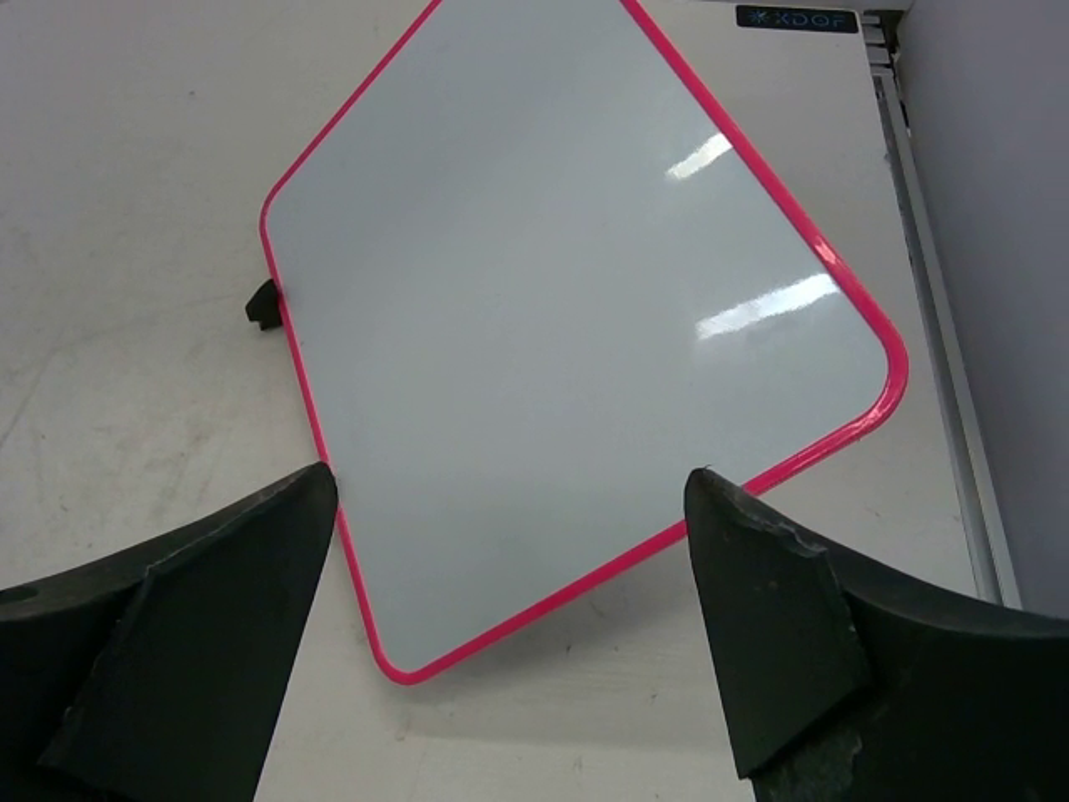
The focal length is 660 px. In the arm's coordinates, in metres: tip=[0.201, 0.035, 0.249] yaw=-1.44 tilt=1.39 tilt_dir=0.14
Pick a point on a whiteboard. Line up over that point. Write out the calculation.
Whiteboard: pixel (562, 299)
Going straight down, the gripper lands at: (531, 617)
Error right in the picture ≈ 0.014 m
Error up in the picture ≈ 0.133 m
Picture right, in the arm's axes = (cos(yaw), sin(yaw)) = (cos(-1.44), sin(-1.44)) = (0.130, -0.991)
Picture up, in the arm's axes = (-sin(yaw), cos(yaw)) = (0.991, 0.130)
Move = error right · picture right + error up · picture up = 0.014 · (0.130, -0.991) + 0.133 · (0.991, 0.130) = (0.134, 0.003) m
Target = tip + move = (0.201, 0.035) + (0.134, 0.003) = (0.335, 0.038) m
Distance to move = √(0.134² + 0.003²) = 0.134 m
Lined up before the move (within 0.02 m)? 0.134 ≥ 0.02, so no
